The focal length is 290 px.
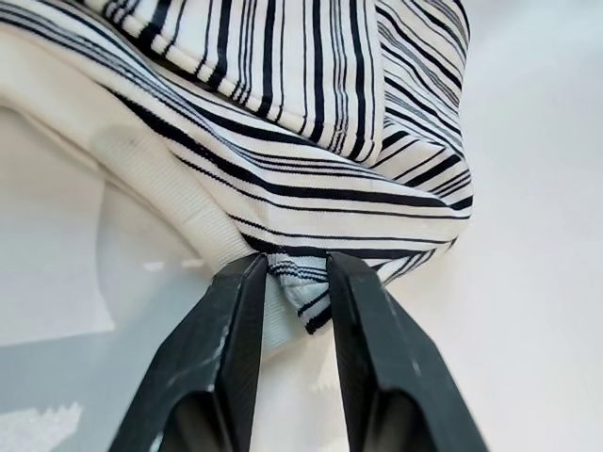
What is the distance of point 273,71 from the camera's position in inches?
4.44

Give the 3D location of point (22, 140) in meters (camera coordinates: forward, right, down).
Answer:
(0.087, -0.086, -0.031)

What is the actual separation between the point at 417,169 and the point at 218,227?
0.09 metres

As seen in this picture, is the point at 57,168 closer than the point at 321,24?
Yes

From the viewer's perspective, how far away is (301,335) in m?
0.10

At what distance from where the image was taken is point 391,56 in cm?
14.3

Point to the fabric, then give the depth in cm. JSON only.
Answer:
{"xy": [300, 282], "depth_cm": 10.0}

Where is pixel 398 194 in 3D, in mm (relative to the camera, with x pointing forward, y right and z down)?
(121, 41, -20)

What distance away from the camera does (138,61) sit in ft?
0.28

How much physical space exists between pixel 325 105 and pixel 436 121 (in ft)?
0.21

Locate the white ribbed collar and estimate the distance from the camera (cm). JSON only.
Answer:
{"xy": [141, 179], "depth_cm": 8.7}

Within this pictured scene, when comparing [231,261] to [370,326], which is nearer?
[370,326]

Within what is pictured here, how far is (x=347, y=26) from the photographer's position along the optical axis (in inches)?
5.17

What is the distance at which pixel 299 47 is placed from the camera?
0.12m

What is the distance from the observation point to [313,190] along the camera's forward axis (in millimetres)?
110

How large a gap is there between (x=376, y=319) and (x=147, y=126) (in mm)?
83

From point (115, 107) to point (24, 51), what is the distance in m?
0.03

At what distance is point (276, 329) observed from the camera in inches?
3.96

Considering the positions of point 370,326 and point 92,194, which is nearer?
point 370,326
